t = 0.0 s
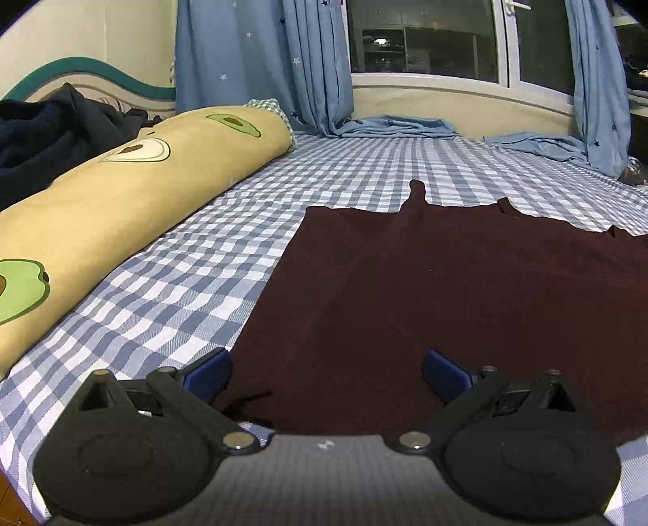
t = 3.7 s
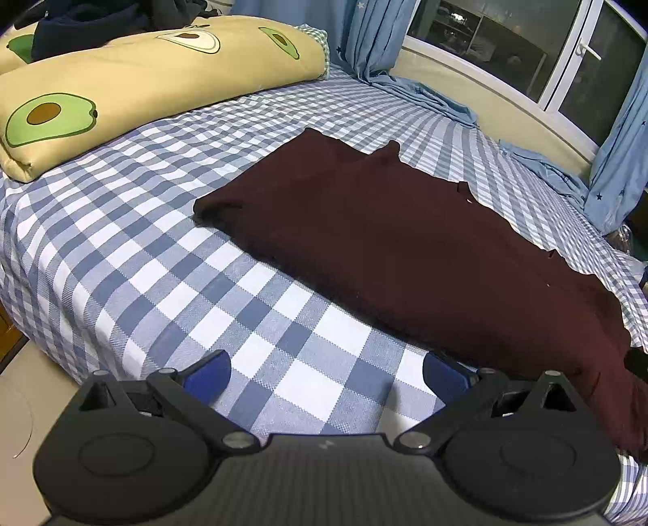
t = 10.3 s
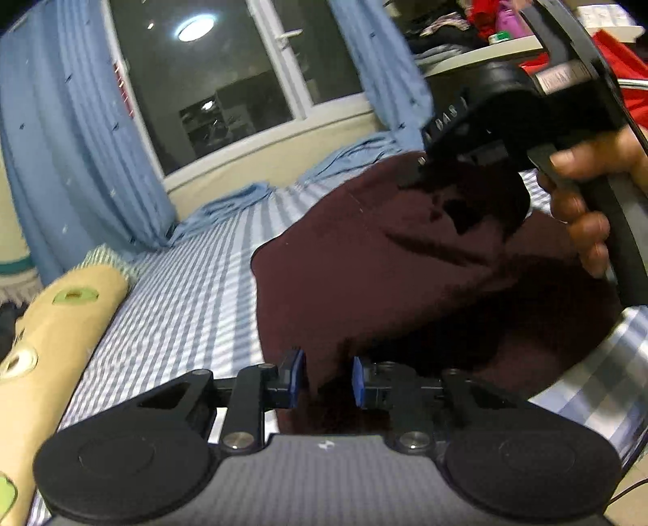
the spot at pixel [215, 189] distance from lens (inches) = 54.9
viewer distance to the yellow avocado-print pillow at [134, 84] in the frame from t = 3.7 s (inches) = 11.0
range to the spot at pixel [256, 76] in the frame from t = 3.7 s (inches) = 20.0
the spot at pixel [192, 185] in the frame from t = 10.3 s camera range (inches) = 53.2
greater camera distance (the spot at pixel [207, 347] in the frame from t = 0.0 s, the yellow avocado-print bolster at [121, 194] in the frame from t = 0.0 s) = yellow avocado-print bolster at [121, 194] in the frame from t = 0.0 s
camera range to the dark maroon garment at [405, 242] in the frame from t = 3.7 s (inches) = 9.9
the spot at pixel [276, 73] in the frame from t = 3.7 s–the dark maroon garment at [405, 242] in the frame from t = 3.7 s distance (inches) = 23.1
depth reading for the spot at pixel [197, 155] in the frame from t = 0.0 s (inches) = 17.6
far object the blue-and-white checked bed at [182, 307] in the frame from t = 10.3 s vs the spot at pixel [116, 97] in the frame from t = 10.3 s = spot at pixel [116, 97] in the frame from t = 10.3 s
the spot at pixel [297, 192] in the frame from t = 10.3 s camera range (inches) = 47.2
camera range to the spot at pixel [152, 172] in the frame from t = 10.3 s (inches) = 46.0
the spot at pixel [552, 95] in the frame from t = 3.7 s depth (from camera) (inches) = 39.1
